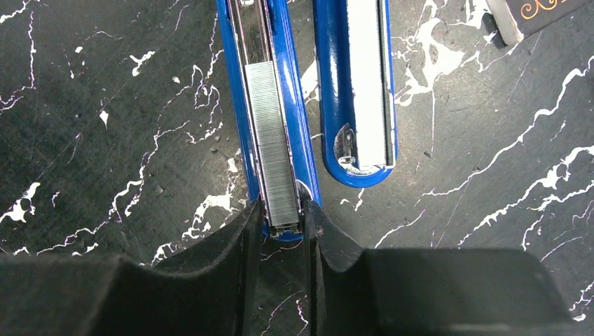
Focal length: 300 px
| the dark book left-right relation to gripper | Right. |
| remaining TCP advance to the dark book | 6 cm. |
